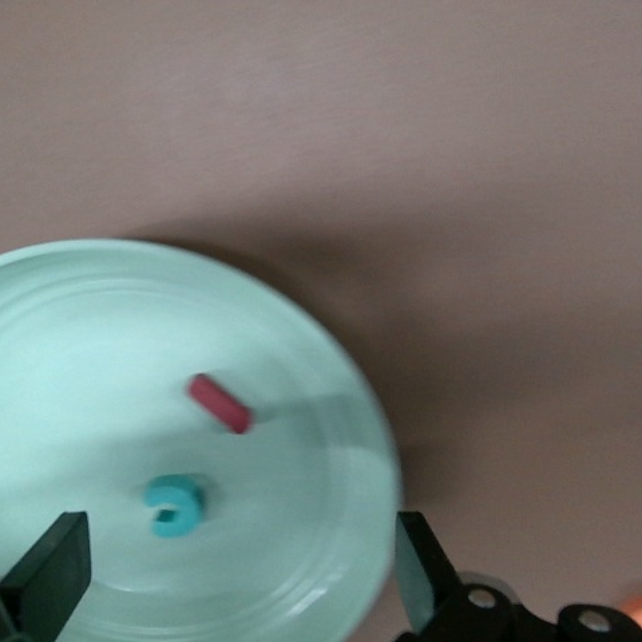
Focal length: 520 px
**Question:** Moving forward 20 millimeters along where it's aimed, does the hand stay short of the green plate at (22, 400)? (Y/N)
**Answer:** Y

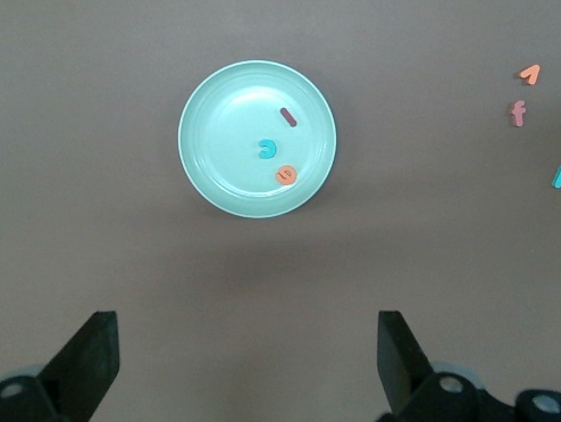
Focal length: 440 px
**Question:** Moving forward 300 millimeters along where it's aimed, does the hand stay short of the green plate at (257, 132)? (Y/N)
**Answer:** Y

